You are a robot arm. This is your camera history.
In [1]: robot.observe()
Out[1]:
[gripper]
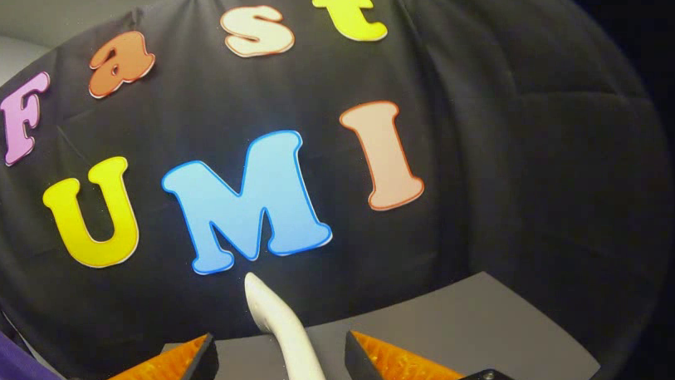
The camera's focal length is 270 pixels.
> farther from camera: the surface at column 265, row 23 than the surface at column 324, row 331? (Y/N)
Y
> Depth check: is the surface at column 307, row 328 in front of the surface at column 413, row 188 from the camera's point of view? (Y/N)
Y
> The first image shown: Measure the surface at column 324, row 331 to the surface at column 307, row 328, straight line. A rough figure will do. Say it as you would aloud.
One inch
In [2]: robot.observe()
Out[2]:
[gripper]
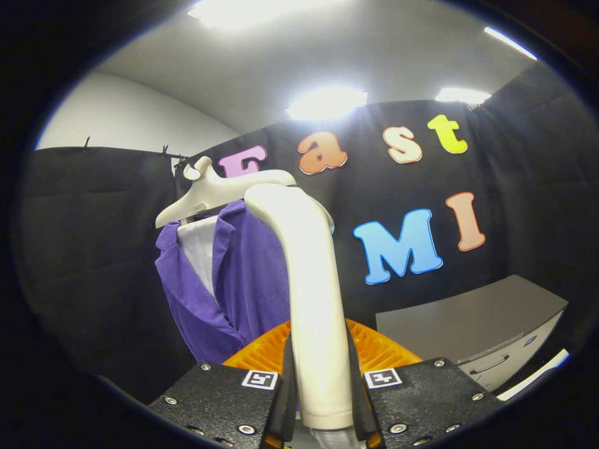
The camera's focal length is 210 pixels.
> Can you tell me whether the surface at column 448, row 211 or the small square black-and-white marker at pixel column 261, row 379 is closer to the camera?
The small square black-and-white marker at pixel column 261, row 379
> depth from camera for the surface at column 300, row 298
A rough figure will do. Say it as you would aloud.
Four inches
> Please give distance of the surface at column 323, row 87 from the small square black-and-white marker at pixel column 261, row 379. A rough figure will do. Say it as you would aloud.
One hundred sixteen inches
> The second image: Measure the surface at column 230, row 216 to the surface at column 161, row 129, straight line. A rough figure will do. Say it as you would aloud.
Seventy-nine inches
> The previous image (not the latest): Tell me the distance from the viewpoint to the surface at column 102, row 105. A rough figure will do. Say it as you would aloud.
Nineteen inches
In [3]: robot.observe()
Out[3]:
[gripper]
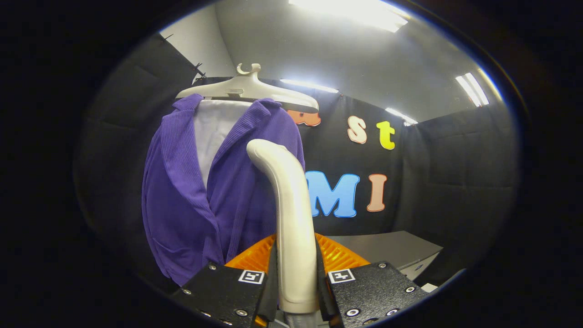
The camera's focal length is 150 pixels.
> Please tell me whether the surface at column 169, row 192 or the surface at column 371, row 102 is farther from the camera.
The surface at column 371, row 102
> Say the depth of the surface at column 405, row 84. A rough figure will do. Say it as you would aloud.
Sixty-five inches
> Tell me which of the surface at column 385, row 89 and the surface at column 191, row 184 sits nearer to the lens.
The surface at column 191, row 184
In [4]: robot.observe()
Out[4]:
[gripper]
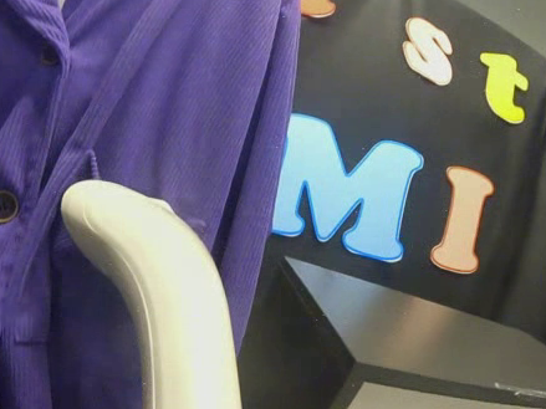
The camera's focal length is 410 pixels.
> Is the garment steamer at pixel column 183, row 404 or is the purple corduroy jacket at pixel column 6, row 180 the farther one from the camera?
The purple corduroy jacket
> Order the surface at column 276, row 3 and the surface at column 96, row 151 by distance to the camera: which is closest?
The surface at column 96, row 151
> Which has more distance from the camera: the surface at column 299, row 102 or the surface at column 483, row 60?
The surface at column 483, row 60
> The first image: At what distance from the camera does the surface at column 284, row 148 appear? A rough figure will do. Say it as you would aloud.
Twenty-four inches
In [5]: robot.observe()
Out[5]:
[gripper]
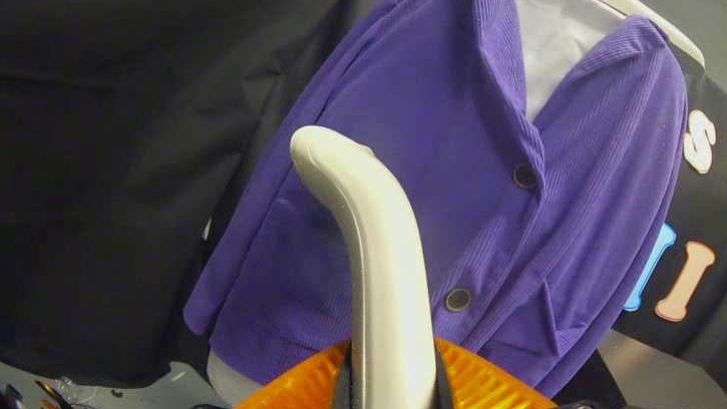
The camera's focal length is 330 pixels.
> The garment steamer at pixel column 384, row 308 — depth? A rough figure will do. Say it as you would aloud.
Four inches
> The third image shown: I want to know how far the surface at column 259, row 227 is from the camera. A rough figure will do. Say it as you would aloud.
Nine inches
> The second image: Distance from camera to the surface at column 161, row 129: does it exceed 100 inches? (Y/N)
N
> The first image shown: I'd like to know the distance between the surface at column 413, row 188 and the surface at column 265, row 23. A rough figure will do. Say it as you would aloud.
Twenty-six inches
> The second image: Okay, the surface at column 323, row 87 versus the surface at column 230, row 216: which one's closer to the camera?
The surface at column 230, row 216
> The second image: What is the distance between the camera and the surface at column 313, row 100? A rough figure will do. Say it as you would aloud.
Eighty-nine inches
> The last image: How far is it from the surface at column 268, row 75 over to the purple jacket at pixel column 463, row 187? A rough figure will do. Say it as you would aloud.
Twenty-seven inches
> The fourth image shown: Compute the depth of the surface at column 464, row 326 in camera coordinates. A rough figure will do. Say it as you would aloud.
Nineteen inches
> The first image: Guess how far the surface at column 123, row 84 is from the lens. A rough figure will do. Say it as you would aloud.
Twenty inches
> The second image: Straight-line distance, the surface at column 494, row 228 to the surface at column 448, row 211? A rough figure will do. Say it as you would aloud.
Thirteen inches
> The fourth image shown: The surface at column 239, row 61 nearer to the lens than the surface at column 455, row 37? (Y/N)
Y
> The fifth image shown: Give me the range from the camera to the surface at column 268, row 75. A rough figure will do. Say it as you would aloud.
Twenty-eight inches
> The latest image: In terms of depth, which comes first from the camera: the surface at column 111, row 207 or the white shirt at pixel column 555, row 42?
The white shirt at pixel column 555, row 42
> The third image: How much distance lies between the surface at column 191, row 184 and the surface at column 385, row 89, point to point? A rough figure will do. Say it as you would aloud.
One hundred twenty-three inches
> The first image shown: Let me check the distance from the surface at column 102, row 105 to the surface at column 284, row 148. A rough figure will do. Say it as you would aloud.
Twenty inches
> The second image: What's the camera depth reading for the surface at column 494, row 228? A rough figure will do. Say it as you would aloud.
Twenty-seven inches
